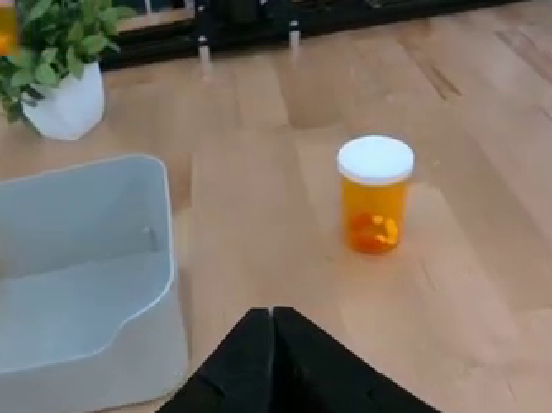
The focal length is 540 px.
Teleop here, how wide is the white pot so I can set the jaws? Use millimeters. Roughly is fine. 75 millimetres.
To grasp the orange pill bottle at x=374, y=159, what opening width is needed? Use millimeters. Roughly is fine. 38 millimetres.
Okay, and how long is the orange pill bottle at x=374, y=159? Use millimeters. Roughly is fine. 76 millimetres.
Between the orange pill bottle at x=374, y=159 and the white pot, which is nearer the lens? The orange pill bottle.
